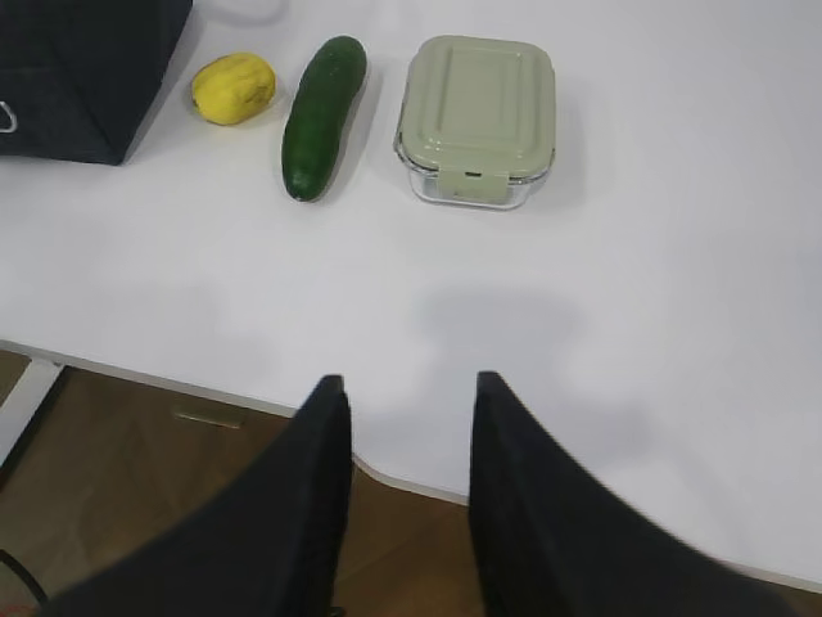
Input: What's the lemon's width? Answer in meters. Reply in plain English.
Output: It measures about 0.065 m.
Input: Quick one: depth of the lemon? Answer in meters. Reply in plain English.
Output: The camera is 0.463 m from the lemon.
